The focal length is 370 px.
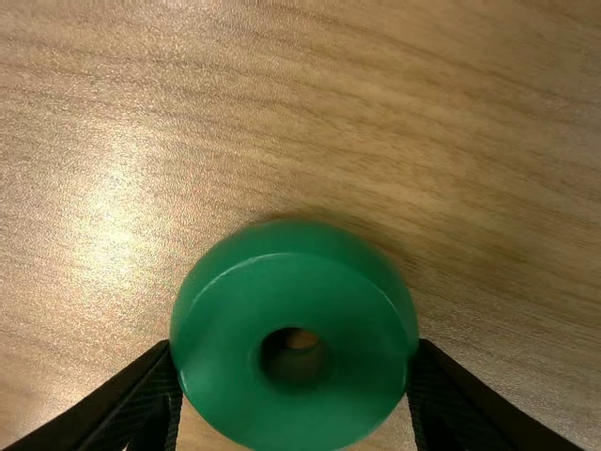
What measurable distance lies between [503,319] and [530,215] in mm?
28

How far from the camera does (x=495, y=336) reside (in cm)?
9.7

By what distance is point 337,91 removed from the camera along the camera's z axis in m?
0.084

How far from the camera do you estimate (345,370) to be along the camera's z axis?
0.268ft

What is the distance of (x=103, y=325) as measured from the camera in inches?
3.95

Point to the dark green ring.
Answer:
(352,376)

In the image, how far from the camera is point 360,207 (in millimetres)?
90

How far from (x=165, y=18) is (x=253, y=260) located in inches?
2.28

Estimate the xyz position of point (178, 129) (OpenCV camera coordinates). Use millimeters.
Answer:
(-28, -23, 87)

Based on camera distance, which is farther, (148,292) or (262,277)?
(148,292)

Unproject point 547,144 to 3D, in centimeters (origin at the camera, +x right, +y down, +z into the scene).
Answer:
(5.9, -2.0, 8.5)

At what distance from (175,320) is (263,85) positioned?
58mm

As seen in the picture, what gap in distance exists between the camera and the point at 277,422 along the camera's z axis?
8.6cm

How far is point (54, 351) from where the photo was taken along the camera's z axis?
0.103 meters

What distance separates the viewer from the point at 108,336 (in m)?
0.101

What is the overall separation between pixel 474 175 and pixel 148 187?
0.080 m

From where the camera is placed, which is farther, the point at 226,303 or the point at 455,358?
the point at 455,358
